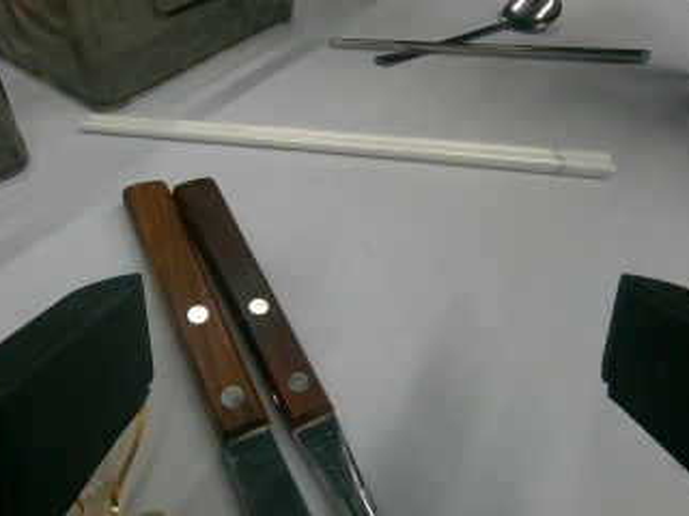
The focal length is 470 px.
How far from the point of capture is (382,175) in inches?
8.20

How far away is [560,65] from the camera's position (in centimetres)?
31.5

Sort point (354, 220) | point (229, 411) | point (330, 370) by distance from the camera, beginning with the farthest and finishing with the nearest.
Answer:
1. point (354, 220)
2. point (330, 370)
3. point (229, 411)

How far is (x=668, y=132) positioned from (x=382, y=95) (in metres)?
0.175

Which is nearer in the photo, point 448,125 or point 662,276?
point 662,276

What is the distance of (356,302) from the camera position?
16.1cm

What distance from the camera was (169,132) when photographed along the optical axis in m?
0.197

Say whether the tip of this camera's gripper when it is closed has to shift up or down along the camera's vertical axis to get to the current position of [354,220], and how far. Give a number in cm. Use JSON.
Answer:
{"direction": "up", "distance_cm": 2.3}

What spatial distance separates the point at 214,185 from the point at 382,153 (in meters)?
0.082

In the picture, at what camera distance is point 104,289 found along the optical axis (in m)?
0.077

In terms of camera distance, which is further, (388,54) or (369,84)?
(388,54)

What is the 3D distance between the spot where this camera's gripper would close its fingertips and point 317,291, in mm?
51

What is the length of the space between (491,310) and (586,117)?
171 millimetres

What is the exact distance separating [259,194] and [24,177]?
87mm

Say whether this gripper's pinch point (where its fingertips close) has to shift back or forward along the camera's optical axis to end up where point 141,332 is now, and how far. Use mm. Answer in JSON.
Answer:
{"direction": "back", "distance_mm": 33}

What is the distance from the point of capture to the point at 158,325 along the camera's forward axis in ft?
0.467

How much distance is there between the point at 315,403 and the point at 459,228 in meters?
0.102

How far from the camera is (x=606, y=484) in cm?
13.5

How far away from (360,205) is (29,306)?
122mm

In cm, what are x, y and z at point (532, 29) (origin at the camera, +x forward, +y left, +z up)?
(34.4, -13.8, 16.8)

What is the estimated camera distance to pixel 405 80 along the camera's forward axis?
0.266 meters

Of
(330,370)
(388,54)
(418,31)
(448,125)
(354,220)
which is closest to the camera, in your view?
(330,370)

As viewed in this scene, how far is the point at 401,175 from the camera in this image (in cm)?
21.1

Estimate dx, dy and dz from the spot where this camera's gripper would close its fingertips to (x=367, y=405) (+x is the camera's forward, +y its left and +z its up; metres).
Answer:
(0.024, 0.000, -0.036)

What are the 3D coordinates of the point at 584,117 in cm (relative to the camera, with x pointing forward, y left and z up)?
(27.4, -14.0, 8.2)

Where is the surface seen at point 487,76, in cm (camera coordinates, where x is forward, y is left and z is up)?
(28.6, -8.7, 11.1)

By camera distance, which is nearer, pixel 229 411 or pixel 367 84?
pixel 229 411
